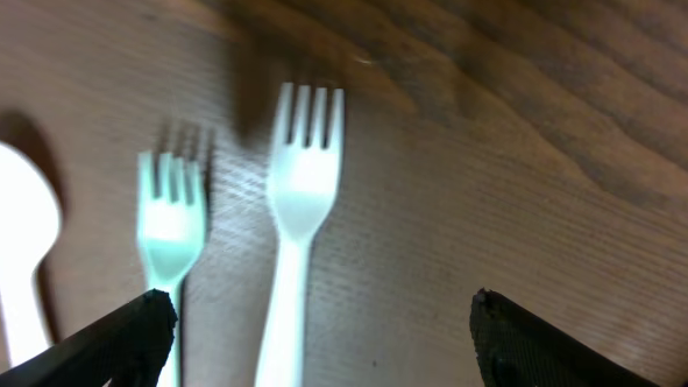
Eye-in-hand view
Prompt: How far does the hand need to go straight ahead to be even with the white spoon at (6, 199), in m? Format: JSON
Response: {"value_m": 0.050}

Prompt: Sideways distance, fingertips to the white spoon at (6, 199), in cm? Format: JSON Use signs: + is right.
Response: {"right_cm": -11.6}

